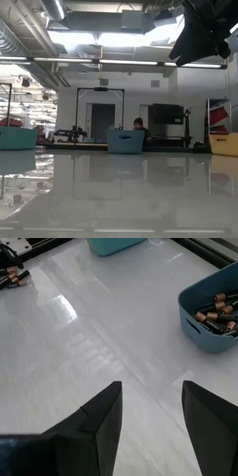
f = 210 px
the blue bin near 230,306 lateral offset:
right: 0.150 m
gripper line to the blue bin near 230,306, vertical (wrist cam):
up: 0.010 m
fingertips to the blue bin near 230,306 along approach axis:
0.263 m
